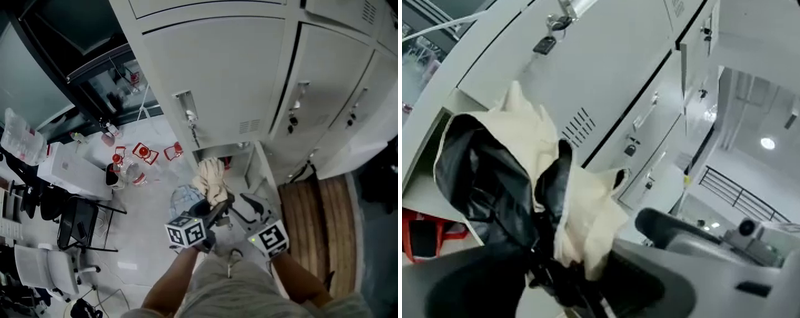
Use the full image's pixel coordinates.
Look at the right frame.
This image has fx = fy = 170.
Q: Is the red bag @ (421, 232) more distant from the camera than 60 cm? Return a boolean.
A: false
